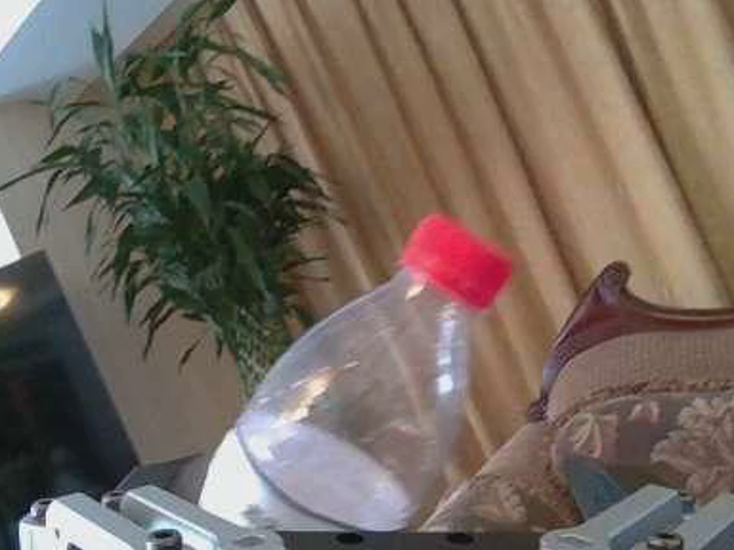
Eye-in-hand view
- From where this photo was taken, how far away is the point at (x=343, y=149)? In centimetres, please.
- ~268.9 centimetres.
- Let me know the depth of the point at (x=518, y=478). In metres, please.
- ~1.571 metres.
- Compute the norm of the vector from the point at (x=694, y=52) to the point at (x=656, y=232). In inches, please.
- ~19.5 inches.
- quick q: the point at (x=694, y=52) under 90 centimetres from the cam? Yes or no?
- No.
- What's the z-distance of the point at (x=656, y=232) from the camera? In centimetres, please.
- ~216.1 centimetres.
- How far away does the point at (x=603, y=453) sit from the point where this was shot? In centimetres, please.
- ~148.3 centimetres.
